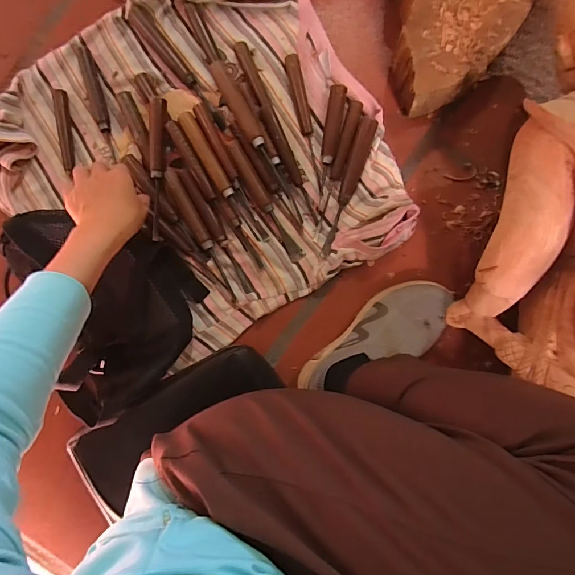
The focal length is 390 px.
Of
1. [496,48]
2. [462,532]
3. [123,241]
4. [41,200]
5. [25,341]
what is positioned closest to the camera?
[462,532]

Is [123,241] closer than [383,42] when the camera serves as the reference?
Yes

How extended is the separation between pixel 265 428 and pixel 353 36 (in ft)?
1.804

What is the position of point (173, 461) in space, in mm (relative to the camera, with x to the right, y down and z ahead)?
(-90, 137, 310)

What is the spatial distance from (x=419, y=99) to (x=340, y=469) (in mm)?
450

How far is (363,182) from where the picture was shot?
0.537 m

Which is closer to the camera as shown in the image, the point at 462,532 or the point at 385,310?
the point at 462,532

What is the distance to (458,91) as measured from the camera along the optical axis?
521mm

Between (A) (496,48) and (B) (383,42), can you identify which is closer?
(A) (496,48)

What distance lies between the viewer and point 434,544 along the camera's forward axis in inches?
7.11

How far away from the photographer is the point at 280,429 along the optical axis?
0.955 ft

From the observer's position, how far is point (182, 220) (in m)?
0.534

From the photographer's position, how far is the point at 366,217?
531 mm

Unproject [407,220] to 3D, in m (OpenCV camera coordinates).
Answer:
(0.158, -0.089, 0.520)

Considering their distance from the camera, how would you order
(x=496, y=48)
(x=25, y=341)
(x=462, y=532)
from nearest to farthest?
(x=462, y=532)
(x=25, y=341)
(x=496, y=48)

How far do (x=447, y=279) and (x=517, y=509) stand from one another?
0.416 metres

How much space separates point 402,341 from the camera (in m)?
0.472

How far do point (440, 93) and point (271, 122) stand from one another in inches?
8.46

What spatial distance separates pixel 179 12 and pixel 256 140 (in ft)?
0.730

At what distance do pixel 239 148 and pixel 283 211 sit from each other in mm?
100

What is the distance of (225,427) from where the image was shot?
324 millimetres

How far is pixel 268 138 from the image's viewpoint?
52.7cm

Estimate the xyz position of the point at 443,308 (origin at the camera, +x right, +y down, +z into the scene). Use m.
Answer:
(0.198, 0.027, 0.502)
